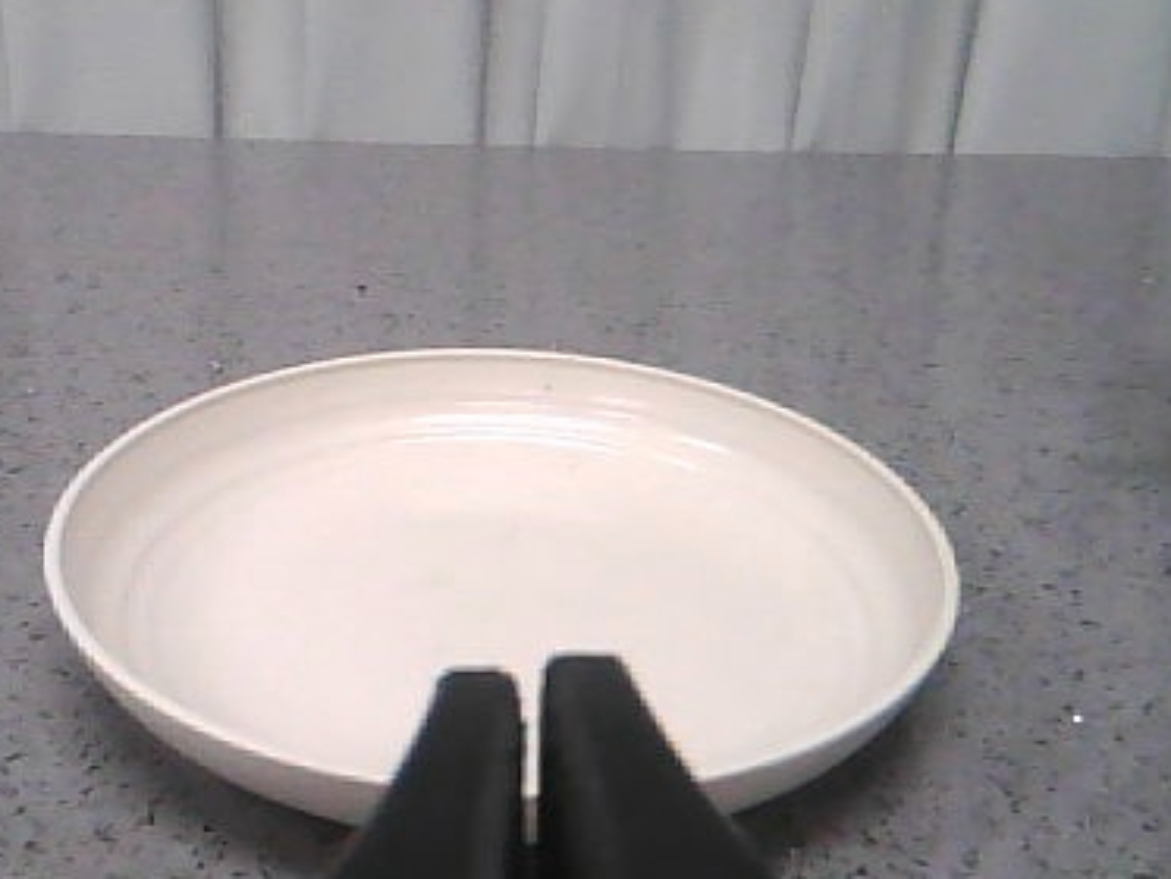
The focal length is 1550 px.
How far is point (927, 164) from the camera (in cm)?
77.9
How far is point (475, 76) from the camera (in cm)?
77.8
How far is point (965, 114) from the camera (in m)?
0.803
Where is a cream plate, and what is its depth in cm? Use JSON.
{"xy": [309, 541], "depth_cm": 37.8}
